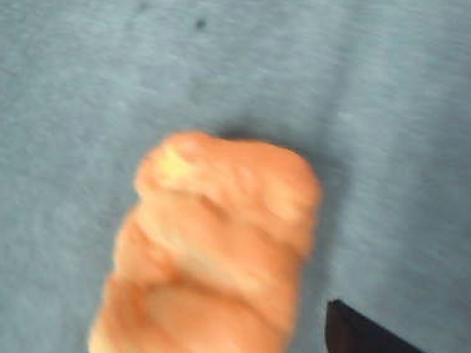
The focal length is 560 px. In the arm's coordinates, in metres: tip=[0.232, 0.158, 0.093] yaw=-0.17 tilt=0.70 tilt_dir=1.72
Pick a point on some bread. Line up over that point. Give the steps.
Bread: pixel (197, 319)
Where the gripper would land: (187, 327)
Gap right in the picture ~ 0.003 m
Gap up in the picture ~ 0.002 m
Picture right, in the arm's axes = (cos(yaw), sin(yaw)) = (cos(-0.17), sin(-0.17)) = (0.986, -0.169)
Picture up, in the arm's axes = (-sin(yaw), cos(yaw)) = (0.169, 0.986)
Move = gap right * picture right + gap up * picture up = 0.003 * (0.986, -0.169) + 0.002 * (0.169, 0.986) = (0.003, 0.001) m
Goal = tip + move = (0.232, 0.158) + (0.003, 0.001) = (0.235, 0.159) m
Distance to move = sqrt(0.003**2 + 0.001**2) = 0.003 m
Lined up already (within 0.02 m)? 0.003 < 0.02, so yes
